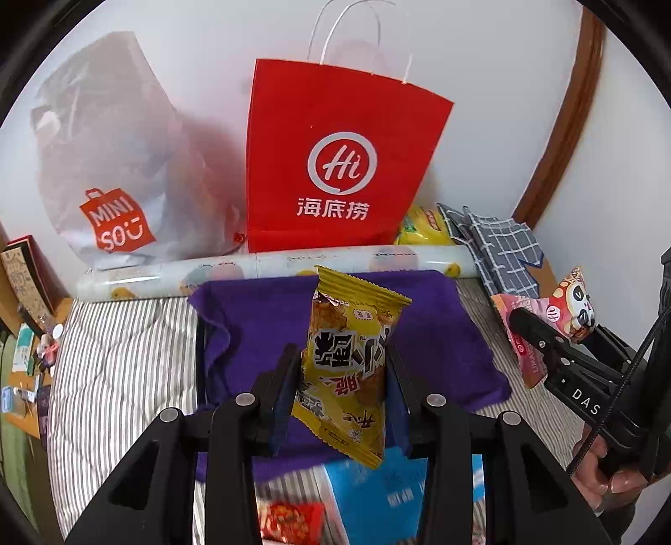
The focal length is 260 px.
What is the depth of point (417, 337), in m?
0.322
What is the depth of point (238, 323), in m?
0.278
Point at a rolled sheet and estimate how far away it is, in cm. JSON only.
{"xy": [272, 268], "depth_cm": 29.9}
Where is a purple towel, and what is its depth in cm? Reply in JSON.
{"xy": [444, 336], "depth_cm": 32.8}
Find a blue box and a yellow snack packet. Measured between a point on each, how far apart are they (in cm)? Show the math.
Blue box: pixel (377, 499), depth ≈ 14.0 cm
Yellow snack packet: pixel (350, 361), depth ≈ 9.5 cm
Gap in the image plane ≈ 13.1 cm
Depth gap = 14.0 - 9.5 = 4.5 cm
Total distance = √(gap in the image plane² + depth gap²) = √(13.1² + 4.5²) = 13.9 cm
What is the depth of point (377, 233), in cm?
37.5
